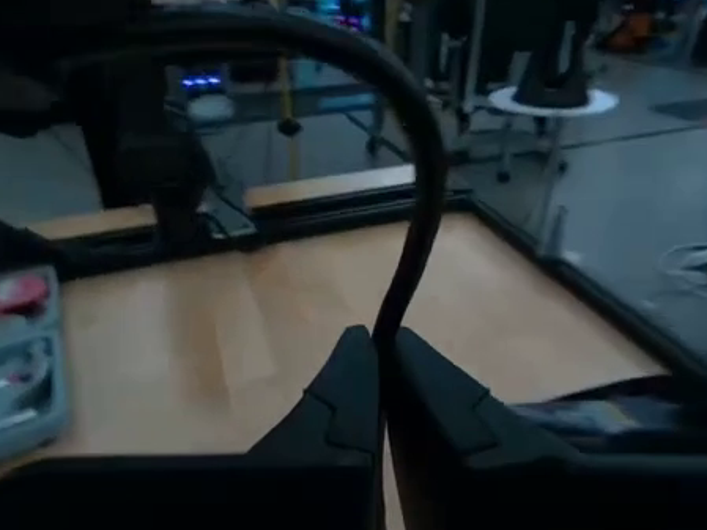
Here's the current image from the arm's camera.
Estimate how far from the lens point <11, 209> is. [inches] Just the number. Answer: 94.2
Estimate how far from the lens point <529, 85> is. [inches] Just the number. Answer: 69.4
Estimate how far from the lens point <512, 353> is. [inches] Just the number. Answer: 17.7
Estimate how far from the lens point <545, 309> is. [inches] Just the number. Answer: 19.8
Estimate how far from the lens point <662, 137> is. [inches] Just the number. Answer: 133.4
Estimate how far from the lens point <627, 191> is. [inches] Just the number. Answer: 106.7
